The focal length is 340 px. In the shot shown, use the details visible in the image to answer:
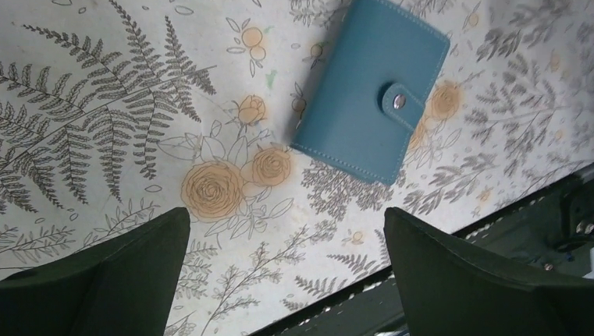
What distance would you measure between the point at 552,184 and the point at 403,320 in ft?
0.647

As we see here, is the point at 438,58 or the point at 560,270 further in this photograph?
the point at 560,270

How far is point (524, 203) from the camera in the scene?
31.6cm

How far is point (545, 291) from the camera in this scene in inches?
2.20

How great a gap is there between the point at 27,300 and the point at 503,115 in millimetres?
325

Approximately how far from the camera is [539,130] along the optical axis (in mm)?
304

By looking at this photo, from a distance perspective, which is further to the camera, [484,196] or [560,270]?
[560,270]

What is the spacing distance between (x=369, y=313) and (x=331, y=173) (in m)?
0.128

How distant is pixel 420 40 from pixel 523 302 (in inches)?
7.32

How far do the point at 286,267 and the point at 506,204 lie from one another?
0.213m

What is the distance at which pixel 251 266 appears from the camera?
0.235m

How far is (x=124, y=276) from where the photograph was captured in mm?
89

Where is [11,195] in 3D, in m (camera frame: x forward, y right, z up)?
(0.178, -0.156, -0.015)

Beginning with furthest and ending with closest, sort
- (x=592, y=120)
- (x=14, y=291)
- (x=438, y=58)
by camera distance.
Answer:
(x=592, y=120)
(x=438, y=58)
(x=14, y=291)

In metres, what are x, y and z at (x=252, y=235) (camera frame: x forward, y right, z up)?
(0.231, -0.031, -0.047)

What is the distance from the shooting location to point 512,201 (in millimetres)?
310

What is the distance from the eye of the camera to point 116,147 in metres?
0.191

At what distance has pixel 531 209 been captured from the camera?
0.319 meters

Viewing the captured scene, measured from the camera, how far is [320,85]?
8.16 inches

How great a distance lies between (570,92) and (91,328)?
391 mm

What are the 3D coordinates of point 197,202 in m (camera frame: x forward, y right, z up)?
(0.213, -0.064, -0.022)

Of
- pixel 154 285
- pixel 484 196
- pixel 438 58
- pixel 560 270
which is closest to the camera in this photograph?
pixel 154 285

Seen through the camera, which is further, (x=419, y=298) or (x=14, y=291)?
(x=419, y=298)
